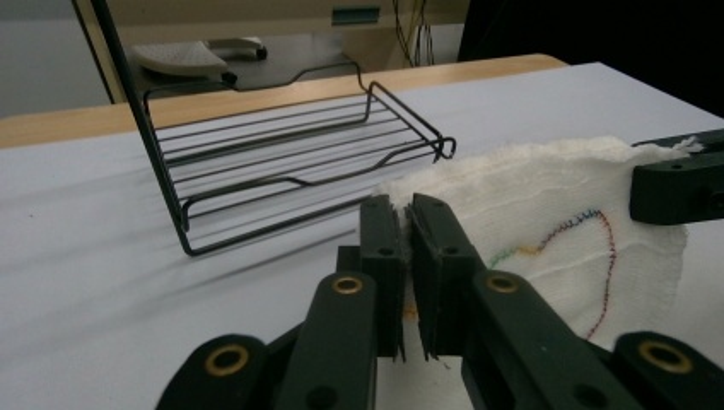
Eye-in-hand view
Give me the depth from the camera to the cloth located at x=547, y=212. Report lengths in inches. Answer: roughly 4.8 in
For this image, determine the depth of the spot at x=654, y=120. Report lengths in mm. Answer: roughly 468 mm
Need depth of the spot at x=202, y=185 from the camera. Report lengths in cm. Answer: roughly 28.6 cm
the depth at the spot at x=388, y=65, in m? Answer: roughly 1.795 m
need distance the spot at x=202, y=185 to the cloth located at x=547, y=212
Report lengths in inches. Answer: roughly 9.8 in
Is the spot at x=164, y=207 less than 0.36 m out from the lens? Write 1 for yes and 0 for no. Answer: 1
